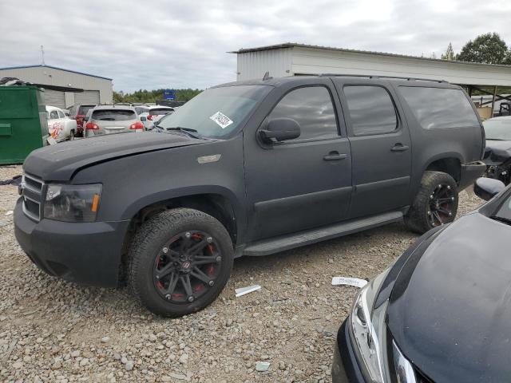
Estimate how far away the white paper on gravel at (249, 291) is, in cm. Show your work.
Endpoints: (235, 293), (261, 287)
True size ≈ 23.3 cm
Apparent size = sqrt((261 - 235)^2 + (293 - 287)^2) = 27 px
Focal length ≈ 390 px
Depth = focal length * true size / apparent size = 390 * 23.3 / 27 = 336.6 cm
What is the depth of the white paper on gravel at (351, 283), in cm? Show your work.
Endpoints: (331, 279), (367, 283)
True size ≈ 32.4 cm
Apparent size = sqrt((367 - 331)^2 + (283 - 279)^2) = 36 px
Depth = focal length * true size / apparent size = 390 * 32.4 / 36 = 351.0 cm
